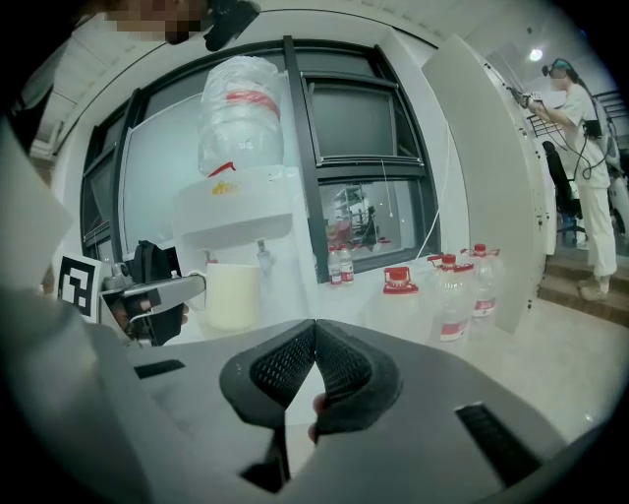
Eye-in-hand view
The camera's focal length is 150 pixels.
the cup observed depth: 192 millimetres.
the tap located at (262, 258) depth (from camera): 277 millimetres.
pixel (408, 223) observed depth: 1242 millimetres.
